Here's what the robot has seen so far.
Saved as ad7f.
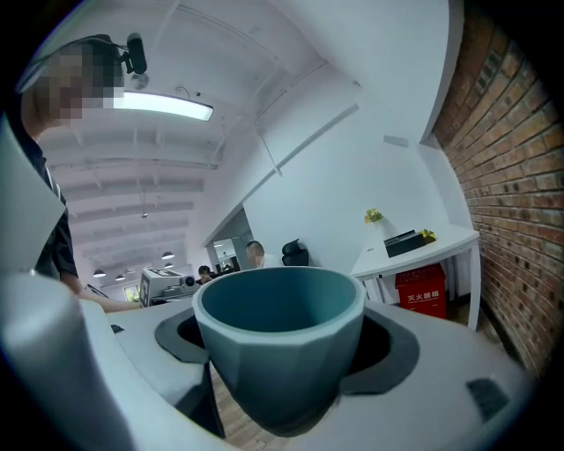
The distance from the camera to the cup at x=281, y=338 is 0.04 meters.
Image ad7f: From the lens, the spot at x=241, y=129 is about 2.03 meters away.
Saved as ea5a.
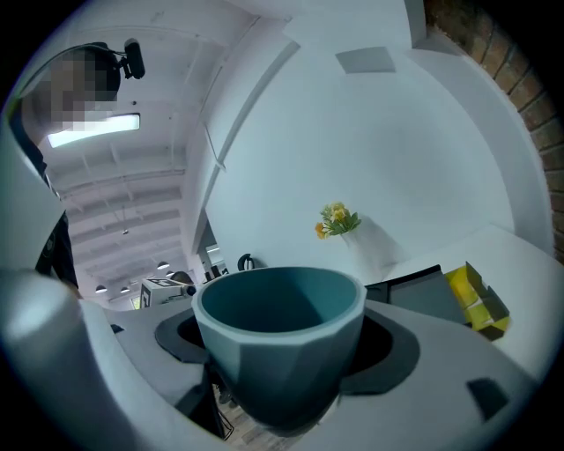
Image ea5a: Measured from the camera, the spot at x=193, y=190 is 2.04 meters away.
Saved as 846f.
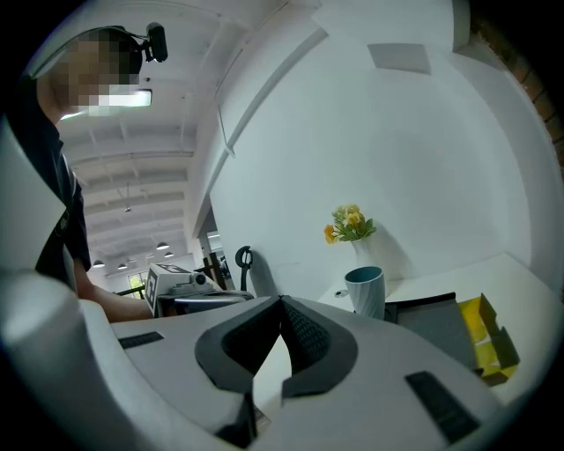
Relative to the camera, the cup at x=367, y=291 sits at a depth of 0.20 meters.
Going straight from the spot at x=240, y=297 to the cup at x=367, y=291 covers 0.21 meters.
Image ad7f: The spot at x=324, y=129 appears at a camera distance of 1.23 meters.
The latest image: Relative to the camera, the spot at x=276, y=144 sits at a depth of 0.76 meters.
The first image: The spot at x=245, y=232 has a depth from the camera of 4.30 meters.
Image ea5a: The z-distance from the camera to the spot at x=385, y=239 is 0.48 meters.
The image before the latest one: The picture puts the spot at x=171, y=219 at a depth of 3.87 meters.
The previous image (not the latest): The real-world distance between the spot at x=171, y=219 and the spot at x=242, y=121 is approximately 4.67 meters.
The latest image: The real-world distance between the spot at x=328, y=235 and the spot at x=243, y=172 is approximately 0.96 meters.
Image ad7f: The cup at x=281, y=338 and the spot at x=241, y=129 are 2.77 meters apart.
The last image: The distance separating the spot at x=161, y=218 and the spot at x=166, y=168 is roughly 2.68 meters.
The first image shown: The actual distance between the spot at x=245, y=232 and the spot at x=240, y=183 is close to 2.30 meters.
